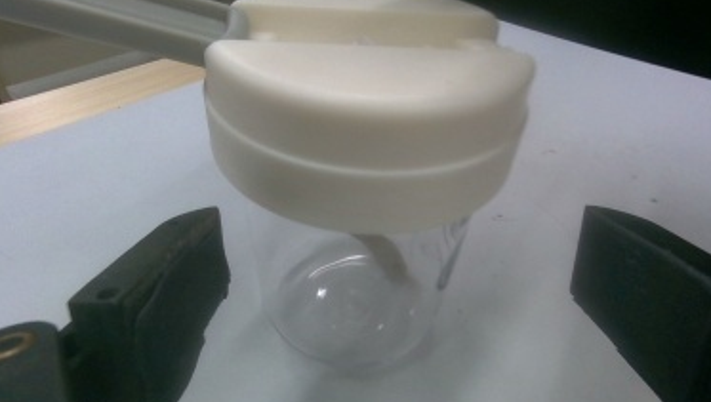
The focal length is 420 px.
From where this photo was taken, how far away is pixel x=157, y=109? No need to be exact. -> 28 cm
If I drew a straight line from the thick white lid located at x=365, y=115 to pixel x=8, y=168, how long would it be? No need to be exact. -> 25 cm
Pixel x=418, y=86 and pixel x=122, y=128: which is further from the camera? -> Pixel x=122, y=128
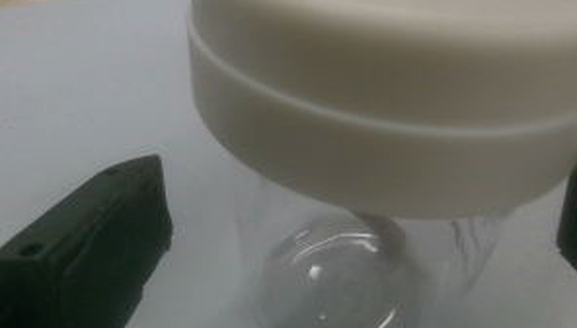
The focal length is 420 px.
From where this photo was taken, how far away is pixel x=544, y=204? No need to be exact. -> 19 cm
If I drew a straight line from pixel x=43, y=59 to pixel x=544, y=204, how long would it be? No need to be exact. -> 29 cm
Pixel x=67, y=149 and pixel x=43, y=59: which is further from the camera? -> Pixel x=43, y=59
